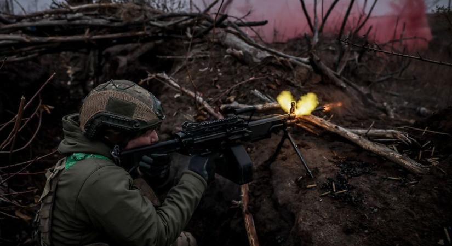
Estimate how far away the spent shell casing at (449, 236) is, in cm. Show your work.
Endpoints: (449, 228), (449, 244)
True size ~ 13.4 cm
Apparent size = 244 - 228 = 16 px
Focal length ~ 250 px
Distance = focal length * true size / apparent size = 250 * 13.4 / 16 = 209.4 cm
